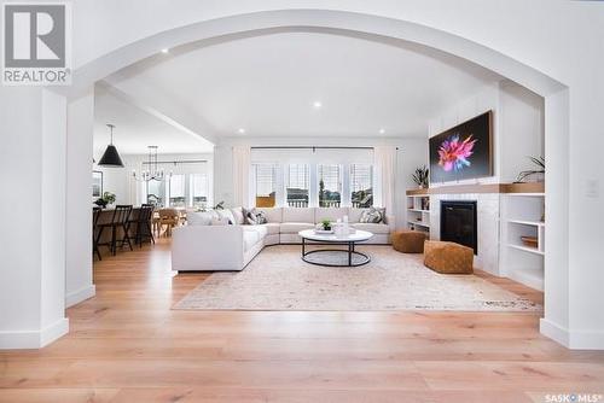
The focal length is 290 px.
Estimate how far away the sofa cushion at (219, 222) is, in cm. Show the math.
Opposite edges: (210, 222), (232, 222)
Real span ~ 32.0 cm
Span in the image = 232 - 210 = 22 px
Depth = focal length * real span / span in the image = 290 * 32.0 / 22 = 421.8 cm
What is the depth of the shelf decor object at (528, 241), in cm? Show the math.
Opposite edges: (521, 240), (537, 241)
Real span ~ 20.1 cm
Span in the image = sqrt((537 - 521)**2 + (241 - 240)**2) = 16 px
Depth = focal length * real span / span in the image = 290 * 20.1 / 16 = 364.3 cm
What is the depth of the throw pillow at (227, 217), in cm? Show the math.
Opposite edges: (216, 210), (236, 224)
Real span ~ 40.8 cm
Span in the image = sqrt((236 - 216)**2 + (224 - 210)**2) = 24 px
Depth = focal length * real span / span in the image = 290 * 40.8 / 24 = 493.0 cm
